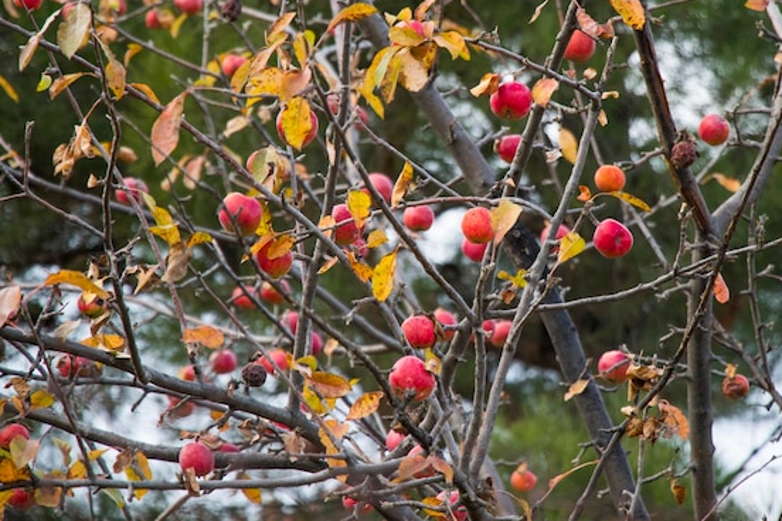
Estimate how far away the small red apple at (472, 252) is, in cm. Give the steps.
Edge pixels: (461, 246), (485, 252)
True size ≈ 3.0 cm
Apparent size = √((485 - 461)² + (252 - 246)²) = 25 px
Focal length ≈ 5360 px
Distance from the camera = focal length × true size / apparent size = 5360 × 3.0 / 25 = 643.2 cm
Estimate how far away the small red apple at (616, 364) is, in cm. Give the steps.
Edge pixels: (597, 364), (630, 364)
True size ≈ 3.9 cm
Apparent size = 630 - 597 = 33 px
Distance from the camera = focal length × true size / apparent size = 5360 × 3.9 / 33 = 633.5 cm
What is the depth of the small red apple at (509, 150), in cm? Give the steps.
Edge pixels: (508, 134), (508, 163)
True size ≈ 3.4 cm
Apparent size = 163 - 134 = 29 px
Distance from the camera = focal length × true size / apparent size = 5360 × 3.4 / 29 = 628.4 cm
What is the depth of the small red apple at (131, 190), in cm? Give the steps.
Edge pixels: (115, 190), (148, 190)
True size ≈ 4.0 cm
Apparent size = 148 - 115 = 33 px
Distance from the camera = focal length × true size / apparent size = 5360 × 4.0 / 33 = 649.7 cm
